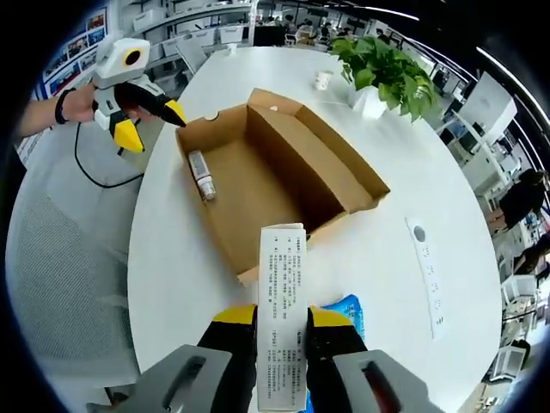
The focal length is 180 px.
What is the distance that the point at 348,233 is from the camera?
1.006 ft

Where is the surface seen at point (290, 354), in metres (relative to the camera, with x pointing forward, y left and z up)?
(0.076, -0.005, -0.070)

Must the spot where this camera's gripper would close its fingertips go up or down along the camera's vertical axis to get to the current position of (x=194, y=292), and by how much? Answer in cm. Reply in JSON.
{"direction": "down", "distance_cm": 5.2}

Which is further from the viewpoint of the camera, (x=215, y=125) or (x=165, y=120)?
(x=215, y=125)

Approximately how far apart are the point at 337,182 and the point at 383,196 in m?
0.111

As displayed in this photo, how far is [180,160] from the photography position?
1.111ft

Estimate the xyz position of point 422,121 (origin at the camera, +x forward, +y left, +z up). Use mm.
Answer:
(640, -745, 527)

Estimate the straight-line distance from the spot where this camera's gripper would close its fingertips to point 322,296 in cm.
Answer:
15.0

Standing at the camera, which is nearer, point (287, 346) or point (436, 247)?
point (287, 346)

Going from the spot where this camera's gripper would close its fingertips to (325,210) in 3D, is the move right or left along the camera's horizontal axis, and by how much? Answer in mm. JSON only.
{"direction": "right", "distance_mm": 51}

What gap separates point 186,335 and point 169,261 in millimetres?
121

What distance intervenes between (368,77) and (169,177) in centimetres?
53.6

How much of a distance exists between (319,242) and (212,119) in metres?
0.302

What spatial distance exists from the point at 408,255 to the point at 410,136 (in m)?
0.507

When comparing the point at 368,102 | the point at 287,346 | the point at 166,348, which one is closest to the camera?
the point at 287,346

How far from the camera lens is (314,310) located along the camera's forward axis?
92 millimetres

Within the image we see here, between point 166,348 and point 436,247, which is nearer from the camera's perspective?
point 166,348

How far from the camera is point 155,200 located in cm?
29.1

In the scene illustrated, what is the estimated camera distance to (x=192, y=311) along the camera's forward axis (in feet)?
0.728

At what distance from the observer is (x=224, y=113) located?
0.293 meters

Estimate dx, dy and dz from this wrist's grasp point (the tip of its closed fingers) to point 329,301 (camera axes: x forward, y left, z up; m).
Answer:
(0.126, -0.061, -0.069)

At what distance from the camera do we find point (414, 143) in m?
0.498

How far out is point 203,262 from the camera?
257 millimetres

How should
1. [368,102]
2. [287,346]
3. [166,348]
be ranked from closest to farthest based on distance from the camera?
[287,346] < [166,348] < [368,102]

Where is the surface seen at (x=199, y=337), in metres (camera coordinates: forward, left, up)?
(0.206, 0.121, -0.171)

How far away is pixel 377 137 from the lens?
1.501 feet

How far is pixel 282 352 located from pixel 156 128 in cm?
224.9
